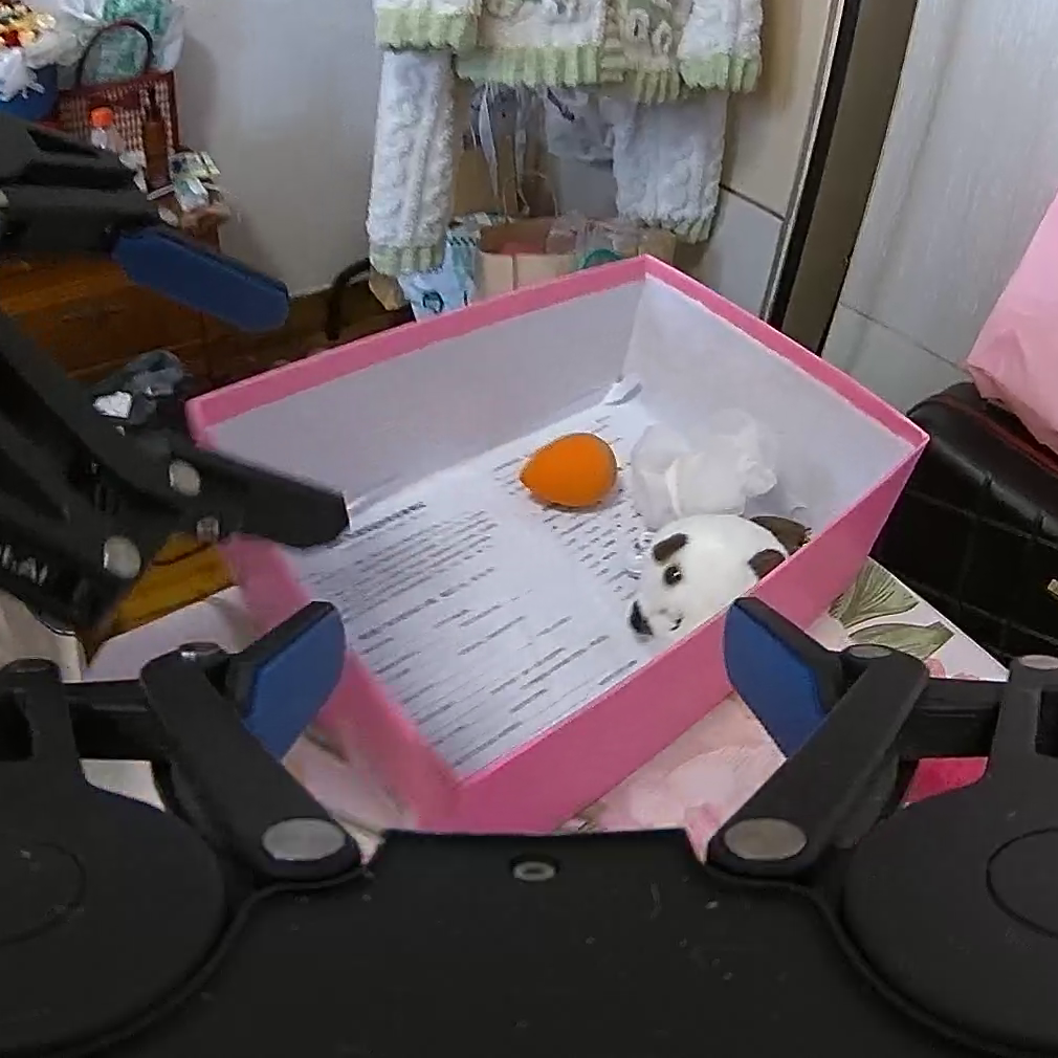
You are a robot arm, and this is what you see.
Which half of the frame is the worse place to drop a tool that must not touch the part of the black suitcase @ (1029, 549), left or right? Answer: Right
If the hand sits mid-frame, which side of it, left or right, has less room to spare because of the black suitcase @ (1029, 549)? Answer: Right
